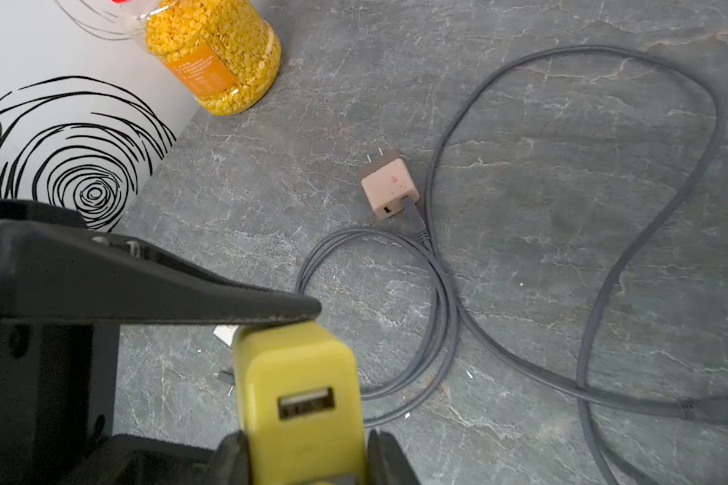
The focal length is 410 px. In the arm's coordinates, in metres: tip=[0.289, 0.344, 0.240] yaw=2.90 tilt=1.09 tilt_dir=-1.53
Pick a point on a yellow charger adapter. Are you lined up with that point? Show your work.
Yellow charger adapter: at (299, 395)
Spot straight below the gripper: (310, 454)
Offset right in the image ≈ 0.005 m (as if seen from straight overhead; perspective puts the point's pixel left of the landing spot)
Offset up in the image ≈ 0.009 m
Image right, in the arm's axes = (cos(yaw), sin(yaw)) = (cos(2.90), sin(2.90)) = (-0.971, 0.239)
Image up, in the arm's axes = (-sin(yaw), cos(yaw)) = (-0.239, -0.971)
Move = offset right × image right + offset up × image up = 0.005 × (-0.971, 0.239) + 0.009 × (-0.239, -0.971) = (-0.007, -0.008) m
Goal = tip + move = (0.289, 0.344) + (-0.007, -0.008) = (0.282, 0.336) m
Length of the move = √((-0.007)² + (-0.008)²) = 0.011 m
Lined up (within 0.02 m)? 0.011 < 0.02, so yes
